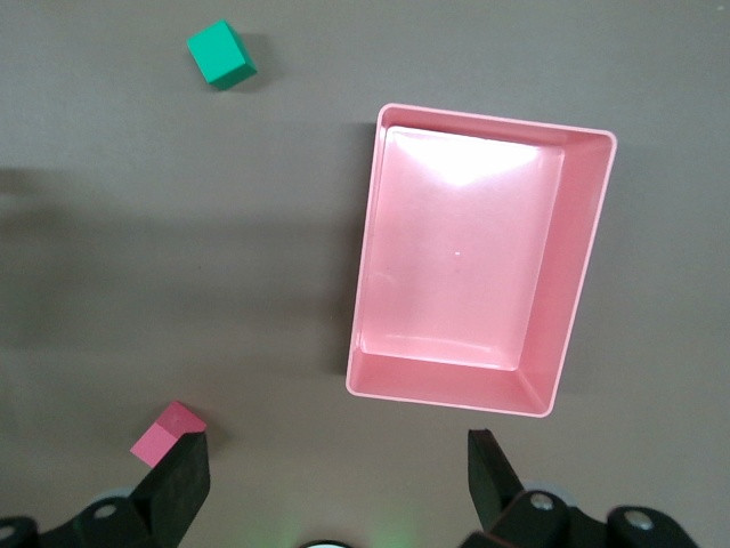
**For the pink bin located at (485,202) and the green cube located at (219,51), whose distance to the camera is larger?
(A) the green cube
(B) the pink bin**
B

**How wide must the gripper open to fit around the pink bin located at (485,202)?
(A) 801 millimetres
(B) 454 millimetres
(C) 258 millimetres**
C

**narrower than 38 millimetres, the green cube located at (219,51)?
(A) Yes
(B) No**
B

